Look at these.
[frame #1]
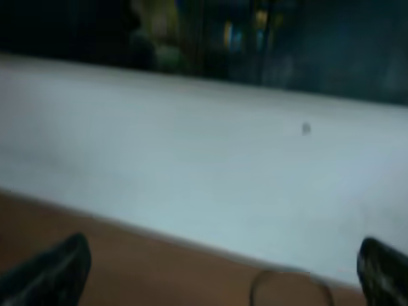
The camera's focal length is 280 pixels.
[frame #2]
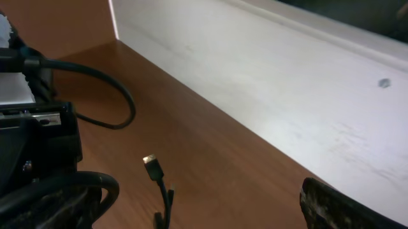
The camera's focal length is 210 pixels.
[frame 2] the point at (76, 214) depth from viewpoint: 77 mm
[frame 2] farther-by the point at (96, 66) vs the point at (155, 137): 235 mm
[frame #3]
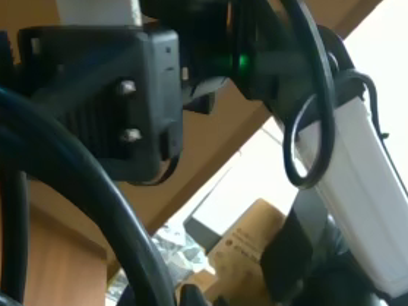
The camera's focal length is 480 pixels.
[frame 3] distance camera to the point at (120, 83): 201 mm
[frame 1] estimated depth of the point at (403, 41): 477 mm
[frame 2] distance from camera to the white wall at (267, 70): 564 mm
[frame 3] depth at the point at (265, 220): 2847 mm
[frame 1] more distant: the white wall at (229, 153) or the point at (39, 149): the point at (39, 149)
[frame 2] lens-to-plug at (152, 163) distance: 225 mm
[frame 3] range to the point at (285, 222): 2632 mm
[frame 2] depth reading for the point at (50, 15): 795 mm
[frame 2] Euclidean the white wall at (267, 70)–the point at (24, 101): 529 mm
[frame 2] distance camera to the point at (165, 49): 840 mm
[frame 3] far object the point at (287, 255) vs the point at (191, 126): the point at (287, 255)
